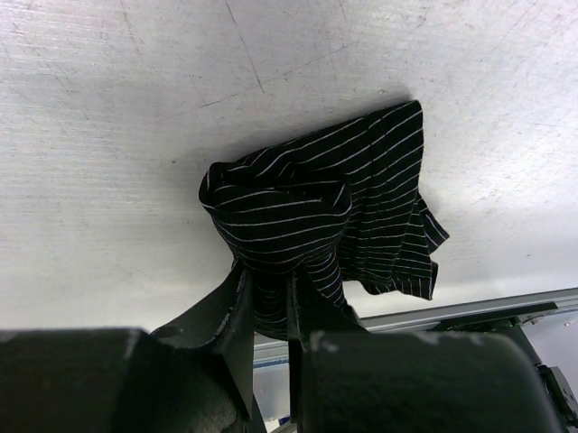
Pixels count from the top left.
Prompt: At what distance from the camera does the spot at pixel x=572, y=287 appear?
Response: The depth is 42.1 centimetres.

Prompt: camera distance: the spot at pixel x=56, y=140 less than the spot at pixel x=96, y=308?
Response: Yes.

Prompt: Order the spot at pixel x=469, y=413 and the spot at pixel x=103, y=130 by distance to the camera: which is closest?
Response: That would be the spot at pixel x=469, y=413.

Prompt: Where along the depth axis is the spot at pixel x=433, y=197, counting from the camera?
Response: Depth: 18.0 centimetres.

Prompt: Give the depth of the spot at pixel x=265, y=145 relative to the camera.
Response: It's 12.5 centimetres away.

Prompt: What's the as-the-crow-flies distance from the spot at pixel x=103, y=130 to the spot at pixel x=572, y=287?
Response: Approximately 51.9 centimetres.

